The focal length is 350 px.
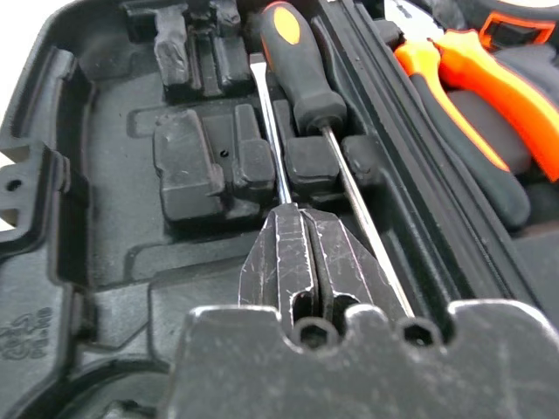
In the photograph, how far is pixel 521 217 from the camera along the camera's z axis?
114 millimetres

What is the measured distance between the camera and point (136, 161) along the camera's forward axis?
0.479 ft

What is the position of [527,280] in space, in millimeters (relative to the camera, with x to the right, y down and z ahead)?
(73, 21, 99)

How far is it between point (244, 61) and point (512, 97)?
0.391 feet

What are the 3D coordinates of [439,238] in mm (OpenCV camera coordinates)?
(51, 10, 108)

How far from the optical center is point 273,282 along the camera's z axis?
0.222 ft

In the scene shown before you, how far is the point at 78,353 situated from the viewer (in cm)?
9.5

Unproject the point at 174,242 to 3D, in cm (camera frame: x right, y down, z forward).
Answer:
(-3.7, 1.3, 12.6)

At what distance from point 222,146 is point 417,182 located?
0.076 m

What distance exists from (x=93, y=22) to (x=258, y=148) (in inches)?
4.81

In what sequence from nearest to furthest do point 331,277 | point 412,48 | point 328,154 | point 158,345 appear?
point 331,277, point 158,345, point 328,154, point 412,48

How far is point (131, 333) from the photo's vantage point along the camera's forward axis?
0.327 ft

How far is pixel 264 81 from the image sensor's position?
0.156m

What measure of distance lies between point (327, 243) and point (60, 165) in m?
0.103

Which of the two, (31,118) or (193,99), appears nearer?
(31,118)

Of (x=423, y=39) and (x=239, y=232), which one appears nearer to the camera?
(x=239, y=232)

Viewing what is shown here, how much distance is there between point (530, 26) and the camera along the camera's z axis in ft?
0.551

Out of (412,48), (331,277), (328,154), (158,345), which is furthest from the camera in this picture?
(412,48)

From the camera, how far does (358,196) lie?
0.399ft

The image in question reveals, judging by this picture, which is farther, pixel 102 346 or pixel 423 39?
pixel 423 39

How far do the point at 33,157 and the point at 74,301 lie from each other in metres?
0.054

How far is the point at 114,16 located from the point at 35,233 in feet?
0.427

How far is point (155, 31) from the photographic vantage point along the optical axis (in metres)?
0.180
